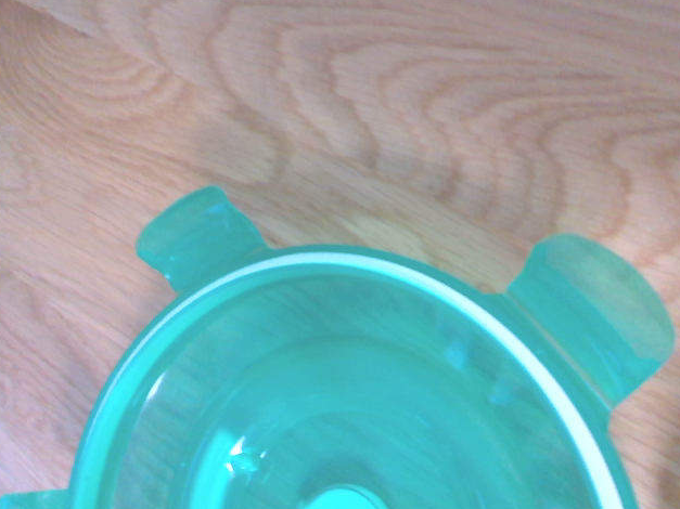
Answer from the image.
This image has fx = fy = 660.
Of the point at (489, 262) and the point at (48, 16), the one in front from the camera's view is the point at (489, 262).
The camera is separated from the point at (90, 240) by 0.258 m.
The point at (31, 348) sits 0.262 m from the camera.
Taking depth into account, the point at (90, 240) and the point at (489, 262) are 0.157 m apart.
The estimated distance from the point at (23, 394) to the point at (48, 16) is 0.163 m.
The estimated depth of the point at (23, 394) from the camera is 0.260 m.
